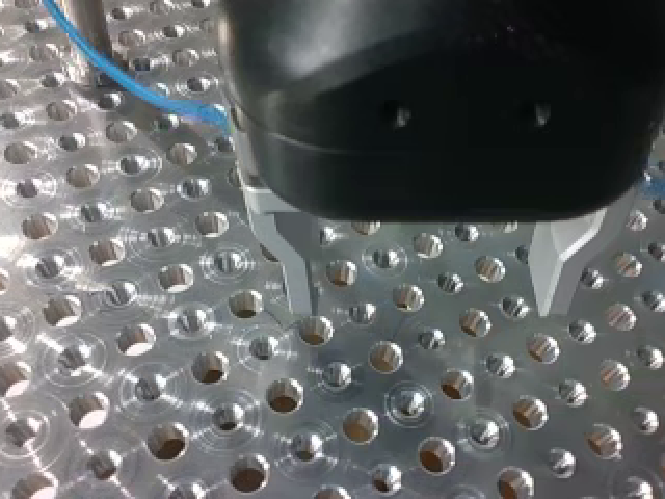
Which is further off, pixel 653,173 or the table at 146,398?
pixel 653,173
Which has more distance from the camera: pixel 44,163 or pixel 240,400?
pixel 44,163
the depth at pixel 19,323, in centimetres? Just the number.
16.4
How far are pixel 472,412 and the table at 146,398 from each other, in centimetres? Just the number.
8.1
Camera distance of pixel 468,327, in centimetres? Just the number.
17.7
